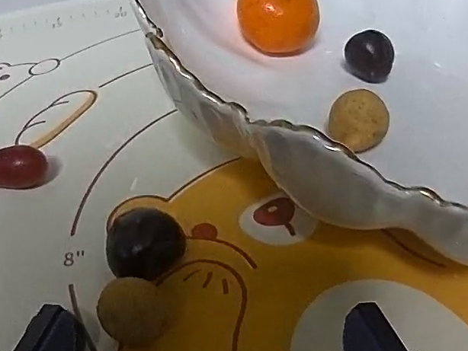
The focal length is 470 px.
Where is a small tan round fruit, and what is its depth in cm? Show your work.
Pixel: (360, 113)
Edges: (333, 103), (385, 135)
Size in pixels = sqrt((385 - 333)^2 + (135 - 103)^2) = 61 px
Real size: about 2.6 cm
Depth = focal length * real size / size in pixels = 470 * 2.6 / 61 = 20.0 cm
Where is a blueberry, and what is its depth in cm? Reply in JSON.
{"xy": [368, 51], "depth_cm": 22.8}
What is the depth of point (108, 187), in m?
0.206
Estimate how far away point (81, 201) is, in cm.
20.0
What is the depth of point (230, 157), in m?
0.216
